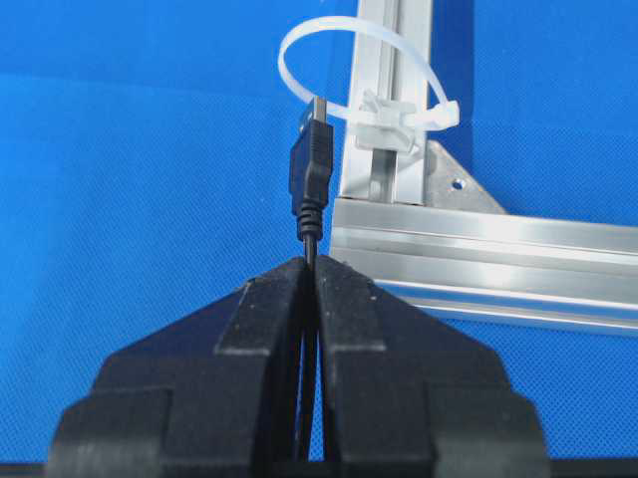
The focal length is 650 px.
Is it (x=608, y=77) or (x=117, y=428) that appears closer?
(x=117, y=428)

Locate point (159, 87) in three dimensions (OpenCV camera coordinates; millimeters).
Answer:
(-66, -69, 275)

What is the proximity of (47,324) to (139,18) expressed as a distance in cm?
14.5

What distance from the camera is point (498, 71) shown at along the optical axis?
0.278 metres

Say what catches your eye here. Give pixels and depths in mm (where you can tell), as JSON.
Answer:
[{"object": "white tie", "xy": [441, 117]}, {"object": "dark plug", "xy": [311, 163], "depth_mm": 163}]

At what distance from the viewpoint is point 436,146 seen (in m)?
0.235

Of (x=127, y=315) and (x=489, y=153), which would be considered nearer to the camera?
(x=127, y=315)

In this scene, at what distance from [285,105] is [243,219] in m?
0.056

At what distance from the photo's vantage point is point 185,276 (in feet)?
0.780

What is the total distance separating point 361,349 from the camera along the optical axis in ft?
0.275

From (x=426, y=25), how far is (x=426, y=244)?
0.097 metres

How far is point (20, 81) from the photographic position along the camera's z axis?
0.903 feet

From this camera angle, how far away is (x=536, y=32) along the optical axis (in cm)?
28.7

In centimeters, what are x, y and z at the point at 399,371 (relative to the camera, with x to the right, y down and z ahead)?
(1.0, 1.5, 7.8)

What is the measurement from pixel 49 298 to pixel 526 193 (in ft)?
0.604

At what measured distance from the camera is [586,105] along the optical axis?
27.0 cm

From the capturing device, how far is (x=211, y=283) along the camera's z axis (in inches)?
9.31

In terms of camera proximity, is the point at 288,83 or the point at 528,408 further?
the point at 288,83
